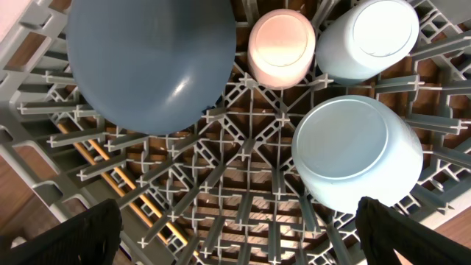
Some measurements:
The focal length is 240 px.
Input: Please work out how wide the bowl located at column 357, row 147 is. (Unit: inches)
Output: 4.4 inches.
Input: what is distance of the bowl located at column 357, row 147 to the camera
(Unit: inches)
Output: 8.0 inches.
